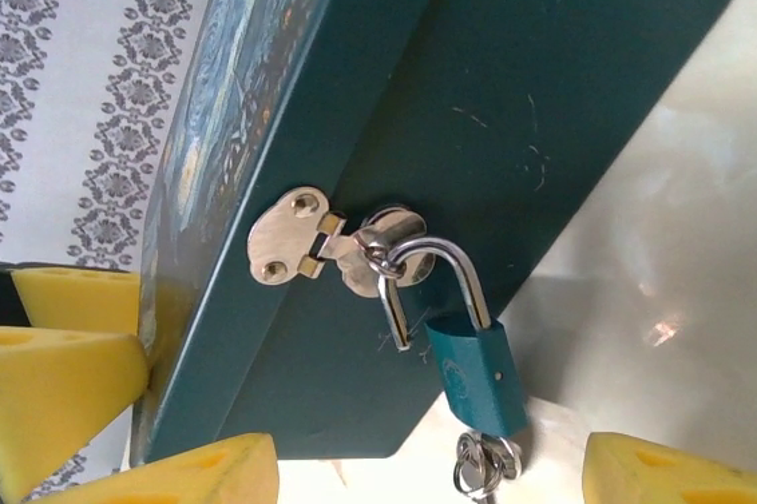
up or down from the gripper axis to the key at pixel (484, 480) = down
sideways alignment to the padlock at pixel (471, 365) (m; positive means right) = 0.009
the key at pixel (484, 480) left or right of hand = right
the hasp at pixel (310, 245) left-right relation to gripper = left
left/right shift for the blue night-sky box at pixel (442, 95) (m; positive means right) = 0.002
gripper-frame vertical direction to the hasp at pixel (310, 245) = up
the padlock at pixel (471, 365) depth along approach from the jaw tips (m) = 0.023
